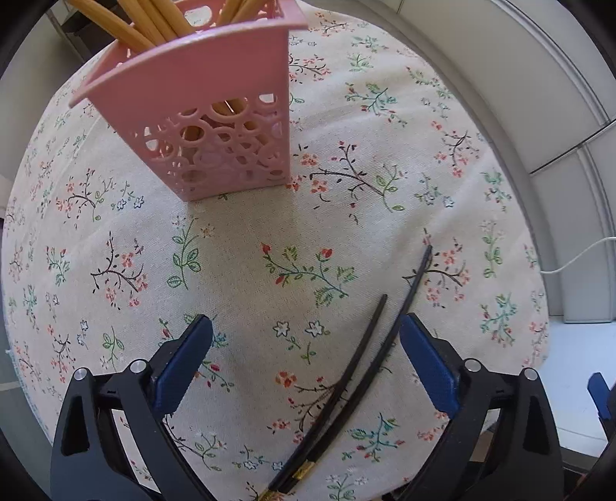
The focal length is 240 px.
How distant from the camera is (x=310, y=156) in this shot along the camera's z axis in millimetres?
135

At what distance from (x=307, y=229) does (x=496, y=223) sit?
145 mm

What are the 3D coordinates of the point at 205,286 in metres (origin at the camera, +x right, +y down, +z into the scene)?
(-0.055, 0.019, 0.118)

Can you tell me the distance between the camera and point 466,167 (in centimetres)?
14.3

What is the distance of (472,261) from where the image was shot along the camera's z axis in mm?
132

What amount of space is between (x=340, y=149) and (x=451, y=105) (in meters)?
0.131

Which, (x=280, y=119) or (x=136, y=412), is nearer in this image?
(x=136, y=412)

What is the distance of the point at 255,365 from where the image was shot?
113 millimetres

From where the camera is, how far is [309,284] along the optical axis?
122mm

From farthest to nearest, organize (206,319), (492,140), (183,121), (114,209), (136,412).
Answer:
(492,140), (114,209), (206,319), (183,121), (136,412)

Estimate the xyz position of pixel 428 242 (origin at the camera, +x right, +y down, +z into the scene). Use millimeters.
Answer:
(73, -6, 131)

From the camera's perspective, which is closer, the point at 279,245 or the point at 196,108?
the point at 196,108

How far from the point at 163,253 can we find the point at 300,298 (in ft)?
0.273

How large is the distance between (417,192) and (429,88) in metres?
0.121

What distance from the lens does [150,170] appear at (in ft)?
0.420

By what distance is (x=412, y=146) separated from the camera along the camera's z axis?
0.465ft

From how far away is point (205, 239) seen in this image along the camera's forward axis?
0.402ft
